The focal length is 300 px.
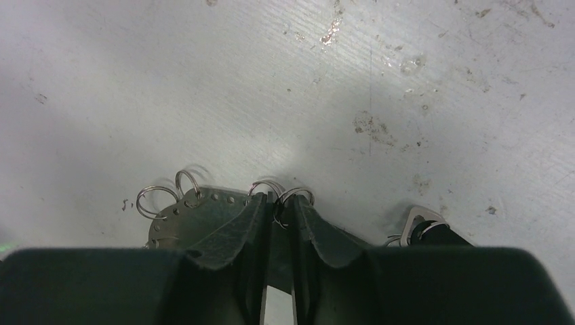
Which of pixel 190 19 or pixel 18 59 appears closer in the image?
pixel 190 19

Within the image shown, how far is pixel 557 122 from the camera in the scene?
4.78 inches

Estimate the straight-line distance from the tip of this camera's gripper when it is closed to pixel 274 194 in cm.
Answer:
0.8

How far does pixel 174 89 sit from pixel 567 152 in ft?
0.609

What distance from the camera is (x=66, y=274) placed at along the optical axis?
0.032 meters

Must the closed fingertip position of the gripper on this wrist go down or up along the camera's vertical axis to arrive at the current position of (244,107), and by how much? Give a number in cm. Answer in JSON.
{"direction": "up", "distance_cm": 4.6}

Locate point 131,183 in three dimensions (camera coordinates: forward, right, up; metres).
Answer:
(0.178, -0.093, -0.013)

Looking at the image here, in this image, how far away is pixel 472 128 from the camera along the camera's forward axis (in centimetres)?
12.9

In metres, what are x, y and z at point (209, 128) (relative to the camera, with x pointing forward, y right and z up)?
(0.158, -0.040, 0.018)

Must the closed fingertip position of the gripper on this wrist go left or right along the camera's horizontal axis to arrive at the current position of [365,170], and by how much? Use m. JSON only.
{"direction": "right", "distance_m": 0.042}

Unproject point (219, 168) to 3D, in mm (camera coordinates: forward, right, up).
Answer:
(162, -36, -3)

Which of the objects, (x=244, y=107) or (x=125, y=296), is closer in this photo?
(x=125, y=296)

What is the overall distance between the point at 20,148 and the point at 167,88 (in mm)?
120

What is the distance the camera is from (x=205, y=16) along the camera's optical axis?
0.145m

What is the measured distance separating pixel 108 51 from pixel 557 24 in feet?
0.691

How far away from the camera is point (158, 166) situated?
170 millimetres

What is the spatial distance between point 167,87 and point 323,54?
85 millimetres

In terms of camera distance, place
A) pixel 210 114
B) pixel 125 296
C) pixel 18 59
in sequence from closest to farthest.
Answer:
pixel 125 296, pixel 210 114, pixel 18 59

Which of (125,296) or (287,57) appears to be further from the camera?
(287,57)

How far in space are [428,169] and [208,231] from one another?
0.402 feet

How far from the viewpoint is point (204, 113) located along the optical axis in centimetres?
15.7

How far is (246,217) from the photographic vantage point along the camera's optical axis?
0.355 ft

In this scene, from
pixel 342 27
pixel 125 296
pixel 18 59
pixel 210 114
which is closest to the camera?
pixel 125 296

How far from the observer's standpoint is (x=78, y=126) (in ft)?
0.581

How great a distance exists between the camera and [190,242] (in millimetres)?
176

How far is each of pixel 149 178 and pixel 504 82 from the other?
186 mm

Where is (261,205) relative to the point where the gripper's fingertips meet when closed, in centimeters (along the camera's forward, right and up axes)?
(-1.9, -0.8, -0.1)
